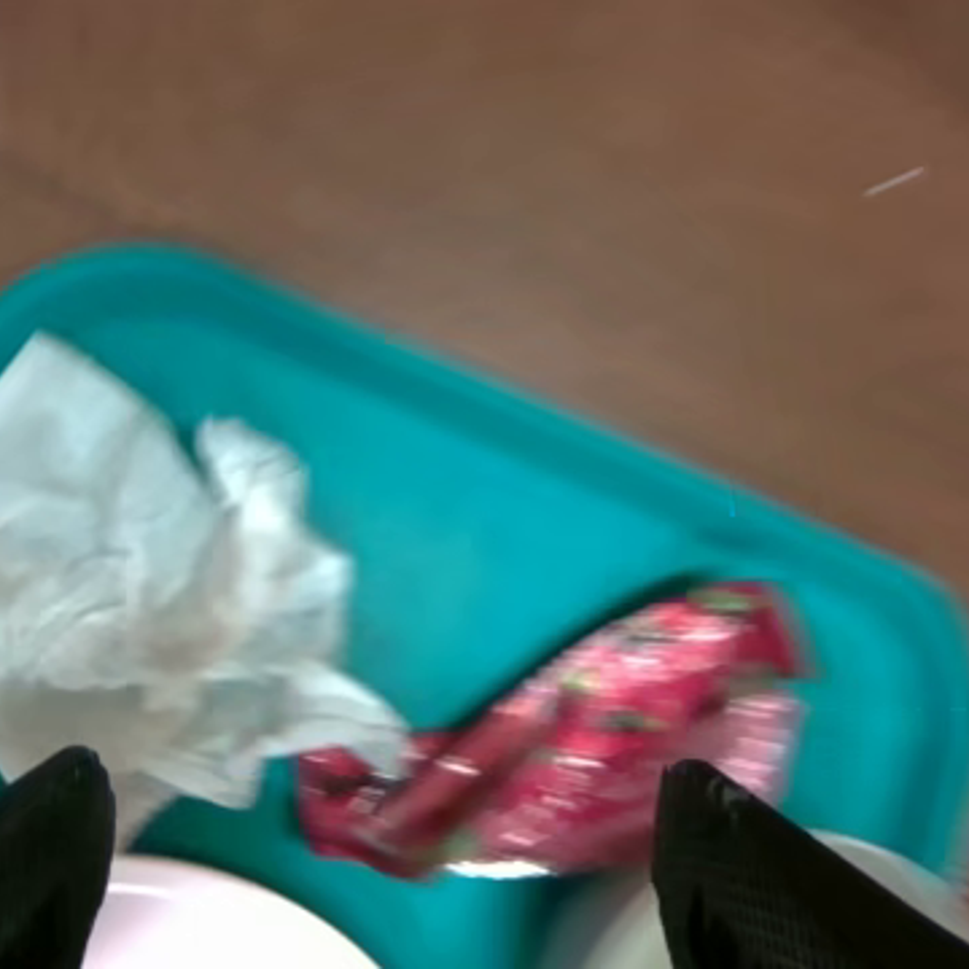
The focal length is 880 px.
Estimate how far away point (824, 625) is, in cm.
25.9
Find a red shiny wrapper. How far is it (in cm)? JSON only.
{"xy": [520, 798], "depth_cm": 21.0}
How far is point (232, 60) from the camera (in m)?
0.231
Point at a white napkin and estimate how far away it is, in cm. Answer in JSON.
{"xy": [160, 588], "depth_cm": 19.7}
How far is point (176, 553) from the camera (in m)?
0.197
